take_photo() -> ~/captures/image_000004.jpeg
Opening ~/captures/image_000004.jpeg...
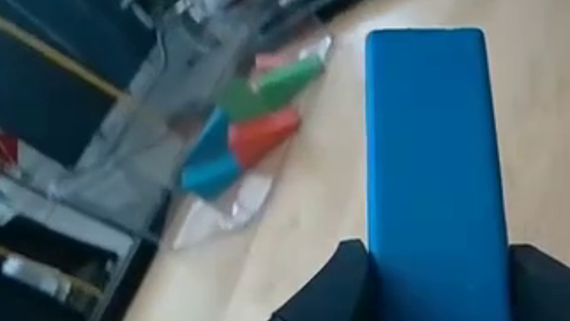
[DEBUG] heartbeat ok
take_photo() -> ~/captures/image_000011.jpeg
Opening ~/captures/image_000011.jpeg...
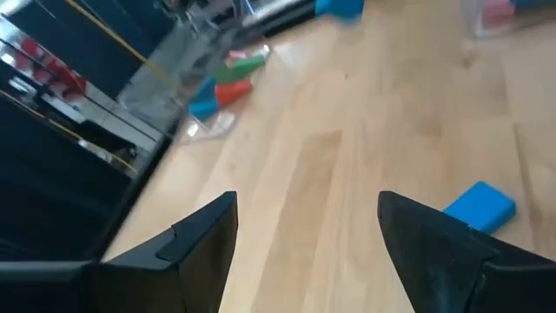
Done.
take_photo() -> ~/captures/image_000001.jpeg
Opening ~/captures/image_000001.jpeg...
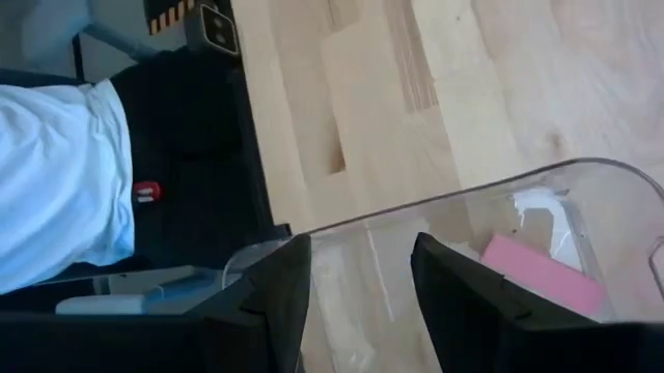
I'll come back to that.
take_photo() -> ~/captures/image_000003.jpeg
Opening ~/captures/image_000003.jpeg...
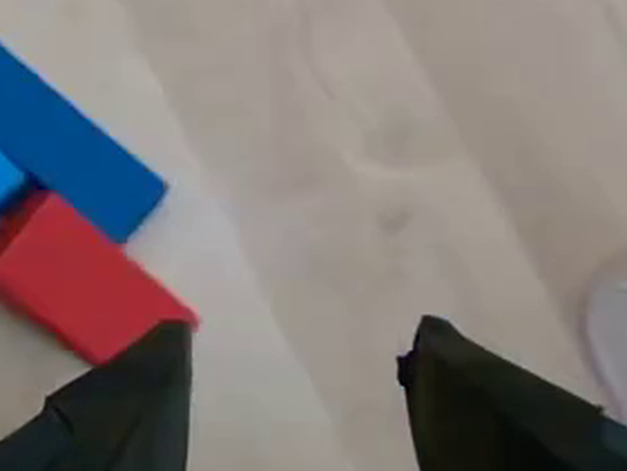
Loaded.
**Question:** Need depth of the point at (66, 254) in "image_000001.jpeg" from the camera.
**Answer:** around 25.6 inches

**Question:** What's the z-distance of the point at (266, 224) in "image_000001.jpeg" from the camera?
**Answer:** around 14.0 inches

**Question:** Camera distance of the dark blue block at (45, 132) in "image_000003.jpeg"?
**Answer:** around 7.9 inches

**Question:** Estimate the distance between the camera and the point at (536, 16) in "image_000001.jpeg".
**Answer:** around 10.0 inches

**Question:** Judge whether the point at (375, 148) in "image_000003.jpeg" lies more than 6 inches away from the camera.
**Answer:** yes

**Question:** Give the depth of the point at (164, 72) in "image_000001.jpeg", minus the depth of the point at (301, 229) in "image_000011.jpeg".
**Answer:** 16.3 inches

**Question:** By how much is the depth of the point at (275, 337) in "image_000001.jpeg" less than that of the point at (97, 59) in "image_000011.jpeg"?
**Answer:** 141.8 inches

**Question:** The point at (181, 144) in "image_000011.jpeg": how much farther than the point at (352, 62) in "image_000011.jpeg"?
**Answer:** around 5.2 inches

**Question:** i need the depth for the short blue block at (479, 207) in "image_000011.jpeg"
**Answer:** around 6.9 inches

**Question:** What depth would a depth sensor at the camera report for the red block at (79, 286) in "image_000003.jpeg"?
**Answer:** around 7.5 inches

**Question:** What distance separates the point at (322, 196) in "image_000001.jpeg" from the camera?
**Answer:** around 12.9 inches

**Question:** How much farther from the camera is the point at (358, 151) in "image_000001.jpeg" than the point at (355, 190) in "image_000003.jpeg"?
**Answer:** 2.6 inches

